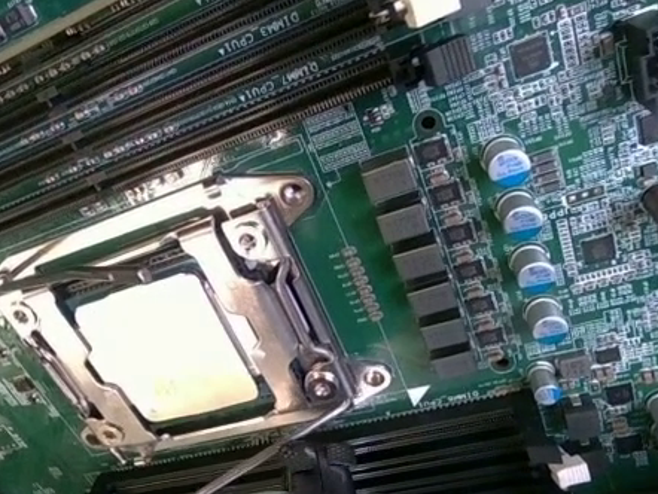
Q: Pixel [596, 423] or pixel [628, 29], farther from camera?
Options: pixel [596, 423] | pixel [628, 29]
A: pixel [596, 423]
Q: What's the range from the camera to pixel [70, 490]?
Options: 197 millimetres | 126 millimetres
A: 197 millimetres
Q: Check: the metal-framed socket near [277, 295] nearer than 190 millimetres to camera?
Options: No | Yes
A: Yes
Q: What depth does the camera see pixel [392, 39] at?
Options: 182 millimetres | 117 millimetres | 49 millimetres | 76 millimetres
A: 117 millimetres
